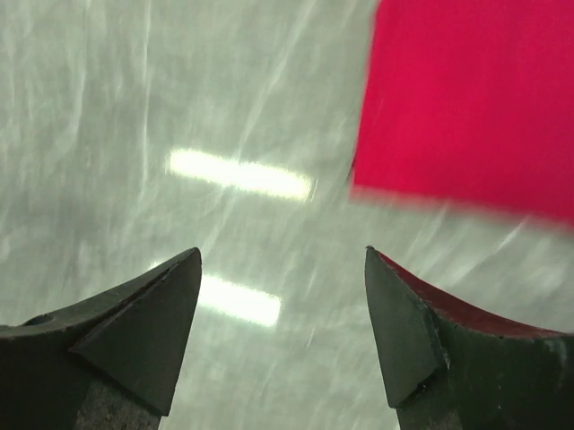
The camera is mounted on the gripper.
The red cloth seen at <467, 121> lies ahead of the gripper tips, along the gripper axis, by 19 centimeters.
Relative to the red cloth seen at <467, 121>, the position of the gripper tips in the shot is lower.
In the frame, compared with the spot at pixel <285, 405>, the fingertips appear higher.
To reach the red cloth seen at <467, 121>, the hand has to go right.
